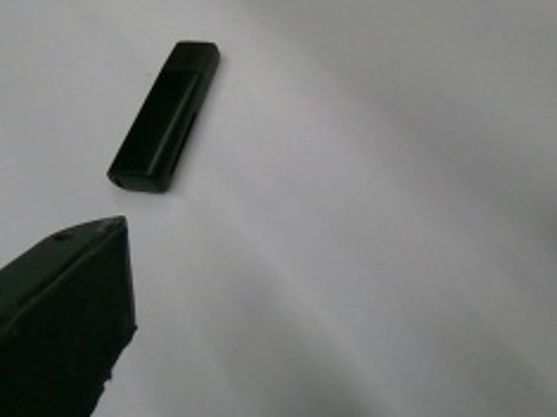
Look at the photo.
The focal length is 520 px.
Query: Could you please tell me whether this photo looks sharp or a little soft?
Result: A little soft and grainy
Query: How far does the spot at pixel 418,202 lie from the point of view of this shot? Round it.
Result: 6 inches.
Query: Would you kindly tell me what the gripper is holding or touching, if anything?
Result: The gripper doesn't appear to be holding anything.
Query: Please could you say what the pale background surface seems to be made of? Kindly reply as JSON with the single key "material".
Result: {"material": "fabric"}
Query: Find which of the spot at pixel 69,221 and the spot at pixel 122,17 lies farther from the camera.
Result: The spot at pixel 122,17.
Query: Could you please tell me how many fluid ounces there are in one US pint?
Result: 16 US fluid ounces
Query: I'd like the distance from the camera to the stick located at 162,117. Round it.
Result: 7 inches.
Query: what is distance of the spot at pixel 399,13 to the camera
Round it.
Result: 7 inches.
